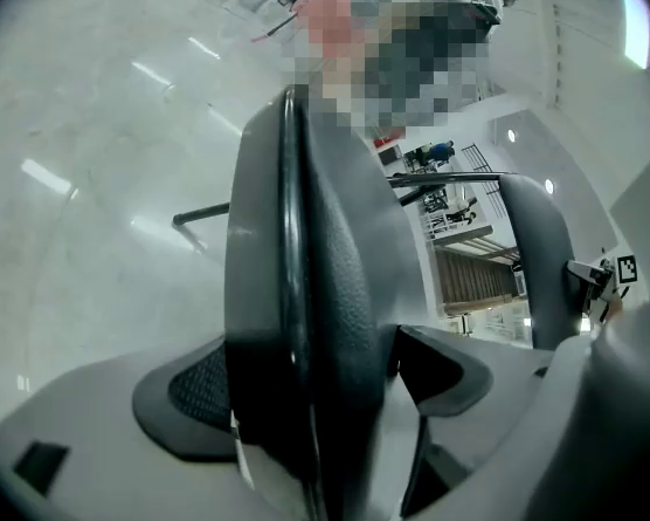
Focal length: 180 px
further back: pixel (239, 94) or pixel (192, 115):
pixel (239, 94)
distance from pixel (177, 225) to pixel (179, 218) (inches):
1
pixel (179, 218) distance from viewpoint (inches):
13
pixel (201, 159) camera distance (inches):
16
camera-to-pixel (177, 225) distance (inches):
13
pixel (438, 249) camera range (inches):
136
